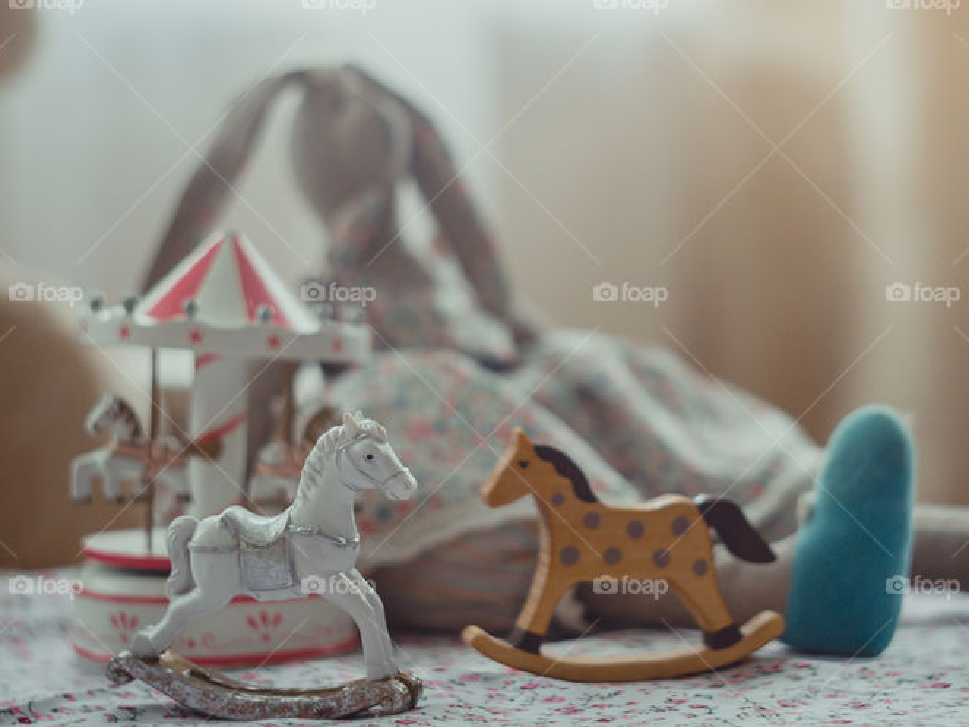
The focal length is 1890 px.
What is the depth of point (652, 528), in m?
0.585
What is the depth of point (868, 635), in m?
0.604
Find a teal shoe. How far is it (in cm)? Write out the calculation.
Pixel: (855, 541)
Opposite edges: (832, 653), (882, 407)
Size in the image = sqrt((882 - 832)^2 + (653 - 407)^2) = 251 px
True size: about 8.0 cm
Distance from the camera = focal length * true size / size in the image = 1890 * 8.0 / 251 = 60.2 cm
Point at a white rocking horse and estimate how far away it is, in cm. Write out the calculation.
Pixel: (291, 544)
Opposite edges: (130, 644), (411, 474)
Size in the image = sqrt((411 - 130)^2 + (644 - 474)^2) = 328 px
True size: about 9.4 cm
Distance from the camera = focal length * true size / size in the image = 1890 * 9.4 / 328 = 54.2 cm
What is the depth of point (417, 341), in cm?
71.4
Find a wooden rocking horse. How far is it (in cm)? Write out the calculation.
Pixel: (620, 558)
Opposite edges: (485, 502), (781, 631)
Size in the image = sqrt((781 - 485)^2 + (631 - 502)^2) = 323 px
True size: about 10.0 cm
Distance from the camera = focal length * true size / size in the image = 1890 * 10.0 / 323 = 58.5 cm
